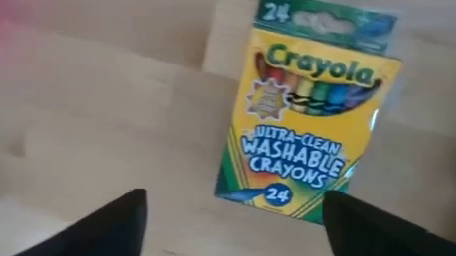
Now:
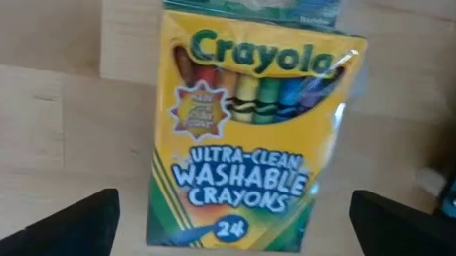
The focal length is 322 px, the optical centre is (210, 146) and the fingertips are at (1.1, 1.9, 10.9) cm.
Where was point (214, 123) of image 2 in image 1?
[277, 109]
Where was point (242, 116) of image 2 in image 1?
[298, 107]
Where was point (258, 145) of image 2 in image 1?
[307, 131]
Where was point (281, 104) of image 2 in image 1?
[328, 102]
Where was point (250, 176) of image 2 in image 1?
[298, 154]
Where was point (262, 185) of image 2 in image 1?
[307, 163]
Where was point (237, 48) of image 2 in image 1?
[301, 58]
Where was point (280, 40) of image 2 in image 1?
[333, 55]
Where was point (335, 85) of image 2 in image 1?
[372, 93]
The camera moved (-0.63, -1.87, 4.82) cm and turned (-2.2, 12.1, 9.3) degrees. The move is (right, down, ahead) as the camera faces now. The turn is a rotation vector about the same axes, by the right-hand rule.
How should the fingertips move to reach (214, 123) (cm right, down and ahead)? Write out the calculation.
Match in image 1: (277, 109)
Lens distortion: small
With the camera's turn undone = (277, 109) rotated by (2.2, -12.1, -9.3) degrees = (201, 92)
Disparity in y = 92 - 123 = -31 px
Pixels from centre = 92 - 146 = -54 px
Depth = (focal length * move down - pixels from centre * move ahead) / disparity = (322 * (-1.87) - (-54) * 4.82) / (-31) = (-602.14 - (-260.28)) / (-31) = -341.86 / (-31) = 11.0 cm
Right of the camera = (x - centre x) * depth / focal length = (214 - 210) * 11.0 / 322 = 0.1 cm
Down from the camera = (y - centre y) * depth / focal length = (123 - 146) * 11.0 / 322 = -0.8 cm
Offset = (right, down, depth) - fingertips = (0.1, -0.8, 11.0) - (1.1, 1.9, 10.9) = (-1.0, -2.7, 0.1) cm
If I closed now, would that point be between the fingertips? no
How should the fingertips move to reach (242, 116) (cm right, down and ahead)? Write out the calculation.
Match in image 1: (298, 107)
Lens distortion: small
With the camera's turn undone = (298, 107) rotated by (2.2, -12.1, -9.3) degrees = (220, 88)
Disparity in y = 88 - 116 = -28 px
Pixels from centre = 88 - 146 = -58 px
Depth = (focal length * move down - pixels from centre * move ahead) / disparity = (322 * (-1.87) - (-58) * 4.82) / (-28) = (-602.14 - (-279.56)) / (-28) = -322.58 / (-28) = 11.5 cm
Right of the camera = (x - centre x) * depth / focal length = (242 - 210) * 11.5 / 322 = 1.1 cm
Down from the camera = (y - centre y) * depth / focal length = (116 - 146) * 11.5 / 322 = -1.1 cm
Offset = (right, down, depth) - fingertips = (1.1, -1.1, 11.5) - (1.1, 1.9, 10.9) = (0.0, -3.0, 0.6) cm
If I closed now, would that point be between the fingertips? no
